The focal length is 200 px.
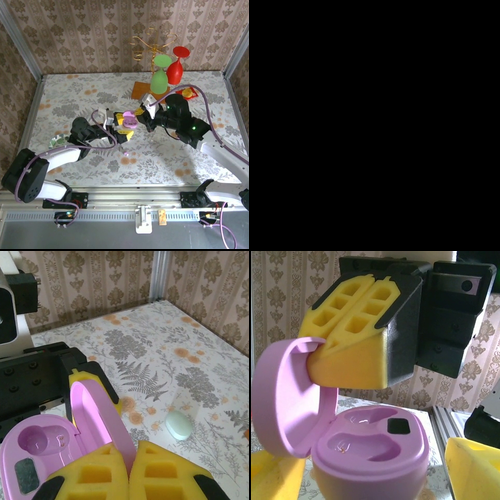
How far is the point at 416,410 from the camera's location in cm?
70.2

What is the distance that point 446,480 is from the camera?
0.419m

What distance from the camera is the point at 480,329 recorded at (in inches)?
25.67

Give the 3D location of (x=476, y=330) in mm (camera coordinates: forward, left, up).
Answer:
(125, -62, 28)

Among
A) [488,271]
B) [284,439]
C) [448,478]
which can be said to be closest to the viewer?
[284,439]

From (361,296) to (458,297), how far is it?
0.057m

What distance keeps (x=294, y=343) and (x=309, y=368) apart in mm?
19

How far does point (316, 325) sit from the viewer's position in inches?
3.95

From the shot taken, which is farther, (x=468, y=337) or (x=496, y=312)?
(x=496, y=312)

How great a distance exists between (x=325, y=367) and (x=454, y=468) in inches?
2.70

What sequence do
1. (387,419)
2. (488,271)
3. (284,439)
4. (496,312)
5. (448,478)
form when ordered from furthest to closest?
(496,312) → (448,478) → (488,271) → (387,419) → (284,439)

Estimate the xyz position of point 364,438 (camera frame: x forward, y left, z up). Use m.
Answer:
(0.071, 0.004, -0.022)

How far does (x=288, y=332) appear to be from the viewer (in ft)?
2.373

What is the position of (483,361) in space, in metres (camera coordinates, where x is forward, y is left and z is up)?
(0.682, -0.361, 0.046)

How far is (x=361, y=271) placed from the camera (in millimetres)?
129

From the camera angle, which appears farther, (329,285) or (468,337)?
(329,285)

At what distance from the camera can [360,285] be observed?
111 millimetres

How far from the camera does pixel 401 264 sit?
0.114 metres

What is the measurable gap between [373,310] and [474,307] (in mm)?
60

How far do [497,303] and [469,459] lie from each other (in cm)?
69.6

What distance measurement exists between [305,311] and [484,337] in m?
0.607

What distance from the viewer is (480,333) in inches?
25.80
